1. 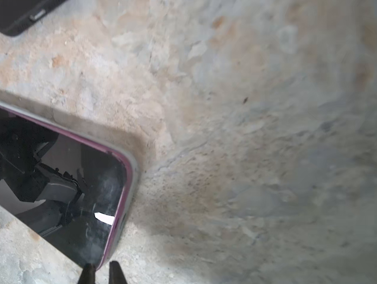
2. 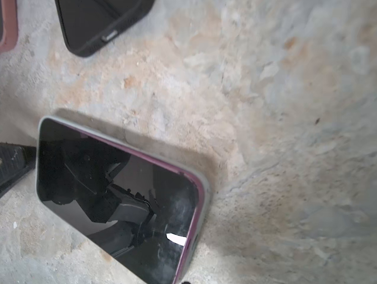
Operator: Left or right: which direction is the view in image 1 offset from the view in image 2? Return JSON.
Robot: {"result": "right"}
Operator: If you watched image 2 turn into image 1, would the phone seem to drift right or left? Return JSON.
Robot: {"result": "left"}
